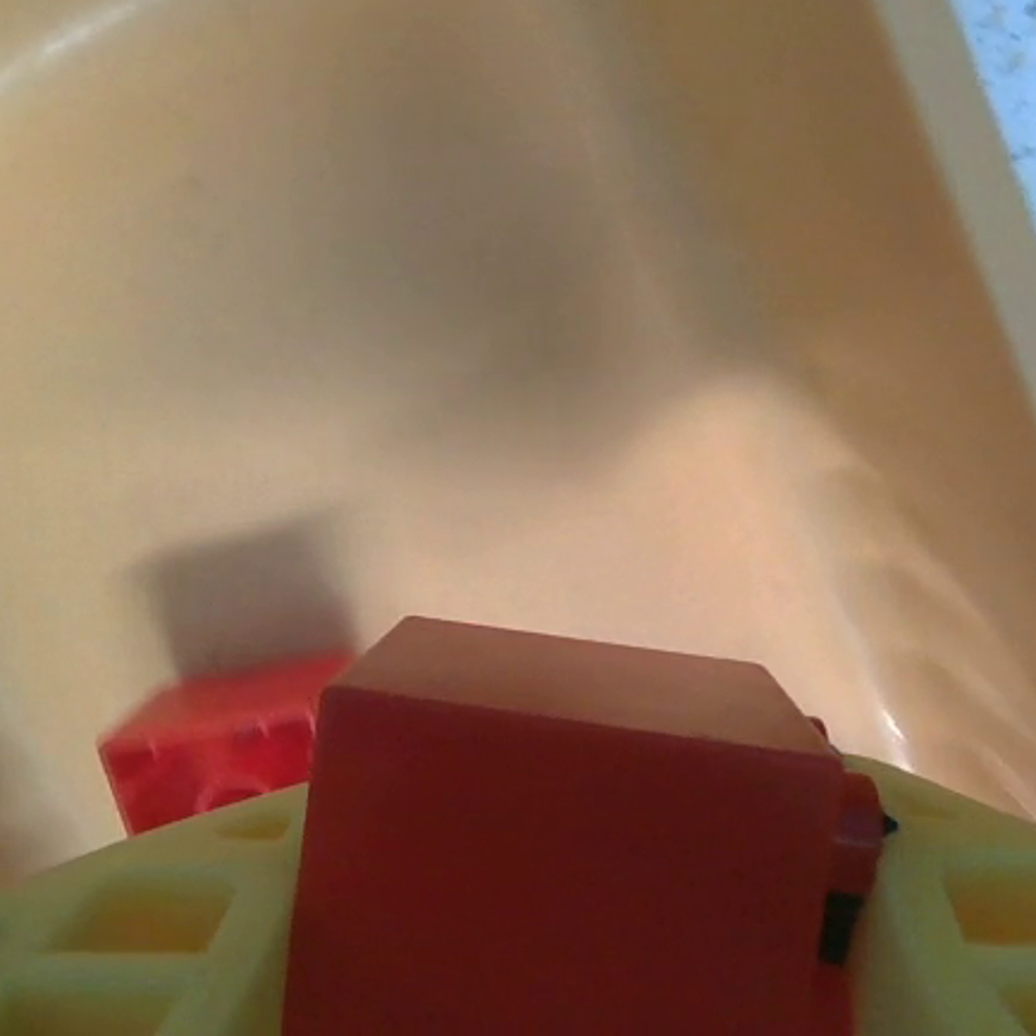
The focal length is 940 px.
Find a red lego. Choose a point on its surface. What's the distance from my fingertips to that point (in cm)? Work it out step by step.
Where the fingertips would meet: at (573, 824), depth ≈ 9.3 cm
Red lego: at (574, 839), depth ≈ 5.8 cm
Forward = object depth − fingertip depth = 5.8 − 9.3 = -3.5 cm
Right of the fingertips ≈ 0.0 cm
Down from the fingertips ≈ -1.2 cm
Straight-line distance = √(forward² + right² + down²) = √((-3.5)² + 0.0² + (-1.2)²) = 3.7 cm
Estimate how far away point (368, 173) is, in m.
0.13
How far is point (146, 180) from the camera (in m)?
0.13
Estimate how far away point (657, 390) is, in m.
0.14
